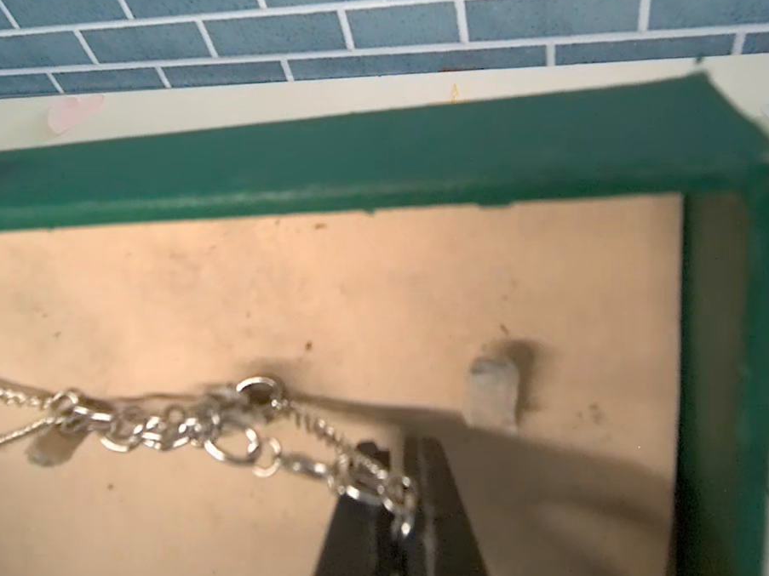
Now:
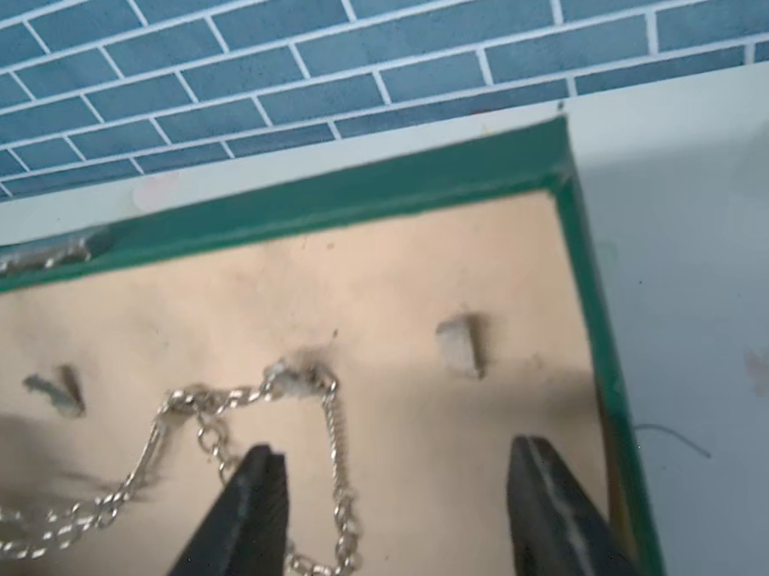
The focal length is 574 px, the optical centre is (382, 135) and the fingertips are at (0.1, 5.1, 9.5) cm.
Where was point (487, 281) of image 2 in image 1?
[543, 299]
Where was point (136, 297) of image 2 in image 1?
[17, 267]
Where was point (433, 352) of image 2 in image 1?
[448, 386]
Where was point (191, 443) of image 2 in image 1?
[83, 464]
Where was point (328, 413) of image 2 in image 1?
[287, 448]
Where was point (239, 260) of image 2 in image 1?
[180, 234]
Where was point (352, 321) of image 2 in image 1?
[335, 331]
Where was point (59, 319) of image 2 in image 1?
out of view
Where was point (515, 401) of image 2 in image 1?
[549, 457]
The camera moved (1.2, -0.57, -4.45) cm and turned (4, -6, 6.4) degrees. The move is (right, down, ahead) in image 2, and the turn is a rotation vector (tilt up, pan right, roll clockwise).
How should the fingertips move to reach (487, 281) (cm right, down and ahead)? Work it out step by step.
Same point in image 1: (543, 299)
Lens distortion: small
With the camera's turn undone = (543, 299) rotated by (-4, 6, -6.4) degrees = (635, 327)
Parallax in x = 635 - 487 = 148 px
Pixels from centre = 635 - 382 = 253 px
Depth = (focal length × move right - pixels from centre × move ahead) / parallax = (574 × 1.2 - 253 × (-4.45)) / 148 = (688.8 - (-1125.85)) / 148 = 1814.65 / 148 = 12.3 cm
Right of the camera ≈ 2.3 cm
Down from the camera ≈ 2.9 cm
From the fingertips = (right, down, depth) - fingertips = (2.3, 2.9, 12.3) - (0.1, 5.1, 9.5) = (2.2, -2.2, 2.8) cm
Between the fingers? no
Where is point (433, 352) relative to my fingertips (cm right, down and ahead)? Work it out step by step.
Same point in image 1: (448, 386)
Lens distortion: small
With the camera's turn undone = (448, 386) rotated by (-4, 6, -6.4) degrees = (545, 428)
Parallax in x = 545 - 433 = 112 px
Pixels from centre = 545 - 382 = 163 px
Depth = (focal length × move right - pixels from centre × move ahead) / parallax = (574 × 1.2 - 163 × (-4.45)) / 112 = (688.8 - (-725.35)) / 112 = 1414.15 / 112 = 12.6 cm
Right of the camera ≈ 1.1 cm
Down from the camera ≈ 4.4 cm
From the fingertips = (right, down, depth) - fingertips = (1.1, 4.4, 12.6) - (0.1, 5.1, 9.5) = (1.0, -0.7, 3.1) cm
Between the fingers? no
